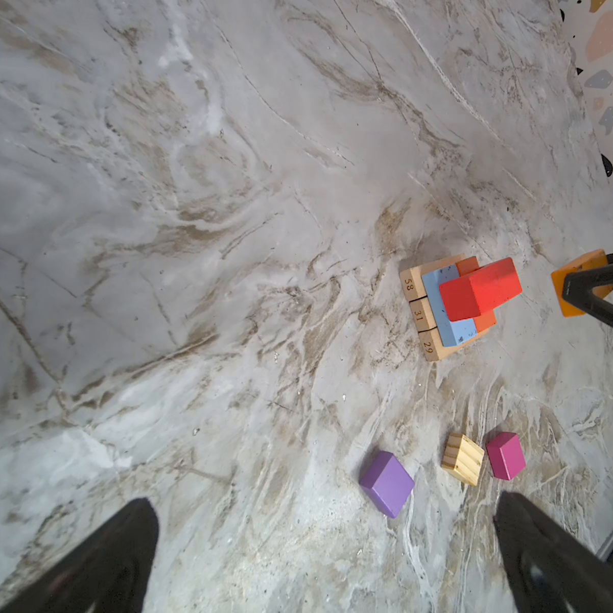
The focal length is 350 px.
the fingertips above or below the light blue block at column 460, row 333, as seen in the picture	Below
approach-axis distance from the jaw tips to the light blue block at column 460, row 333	18.8 centimeters
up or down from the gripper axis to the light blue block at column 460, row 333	Down
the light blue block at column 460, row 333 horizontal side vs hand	Right
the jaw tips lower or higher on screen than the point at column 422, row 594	Higher
